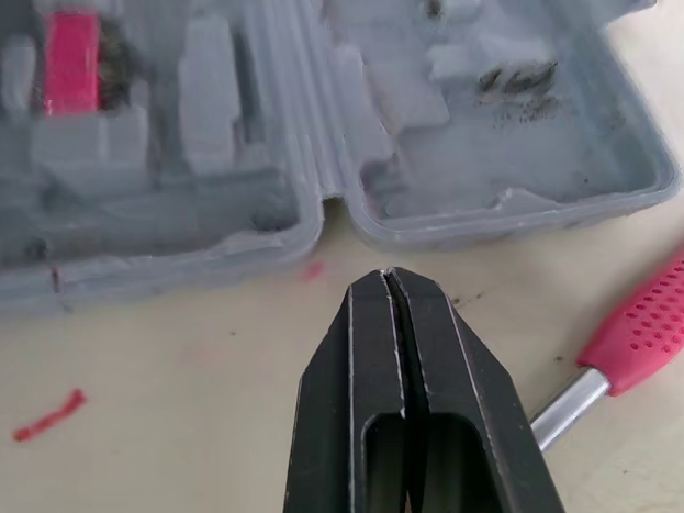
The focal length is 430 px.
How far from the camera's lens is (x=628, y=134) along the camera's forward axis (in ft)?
0.50

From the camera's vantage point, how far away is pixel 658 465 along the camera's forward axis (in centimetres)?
12.2

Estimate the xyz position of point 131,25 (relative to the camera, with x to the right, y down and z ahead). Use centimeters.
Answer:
(-7.7, -8.4, 15.7)

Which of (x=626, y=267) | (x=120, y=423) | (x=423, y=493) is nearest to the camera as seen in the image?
(x=423, y=493)

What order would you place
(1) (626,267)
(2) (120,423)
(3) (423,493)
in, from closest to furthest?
(3) (423,493) → (2) (120,423) → (1) (626,267)

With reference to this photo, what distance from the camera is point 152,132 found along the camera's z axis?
5.52 inches

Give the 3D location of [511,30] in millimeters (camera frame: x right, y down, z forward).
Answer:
(70, -93, 176)

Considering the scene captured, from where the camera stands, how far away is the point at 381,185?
144 mm

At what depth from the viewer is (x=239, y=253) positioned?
0.393 ft

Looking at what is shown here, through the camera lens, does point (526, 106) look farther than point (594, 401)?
Yes

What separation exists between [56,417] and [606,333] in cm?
16.1

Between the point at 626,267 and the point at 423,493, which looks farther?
the point at 626,267

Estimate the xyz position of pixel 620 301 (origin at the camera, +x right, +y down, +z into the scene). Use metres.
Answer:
(0.092, 0.015, 0.141)

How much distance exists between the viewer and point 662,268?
0.475 feet

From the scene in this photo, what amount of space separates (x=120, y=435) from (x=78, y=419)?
1.2 centimetres

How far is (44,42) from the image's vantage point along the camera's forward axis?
14.8 centimetres

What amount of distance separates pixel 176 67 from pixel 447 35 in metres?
0.10

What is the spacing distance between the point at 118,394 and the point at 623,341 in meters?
0.15

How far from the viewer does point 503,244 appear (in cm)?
14.5

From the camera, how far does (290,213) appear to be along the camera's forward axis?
0.13 meters

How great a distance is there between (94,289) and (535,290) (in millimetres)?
131

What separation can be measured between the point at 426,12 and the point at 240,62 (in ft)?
0.26

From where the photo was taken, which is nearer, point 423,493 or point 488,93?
point 423,493
